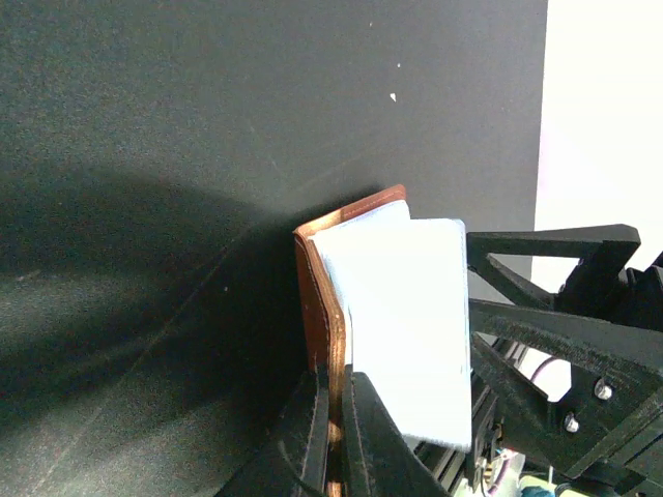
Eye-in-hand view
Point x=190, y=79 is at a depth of 0.110 m.
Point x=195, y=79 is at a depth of 0.111 m.
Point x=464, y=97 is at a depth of 0.302 m.
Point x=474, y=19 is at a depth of 0.308 m.
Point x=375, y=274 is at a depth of 0.141 m.
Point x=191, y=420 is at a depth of 0.119 m.
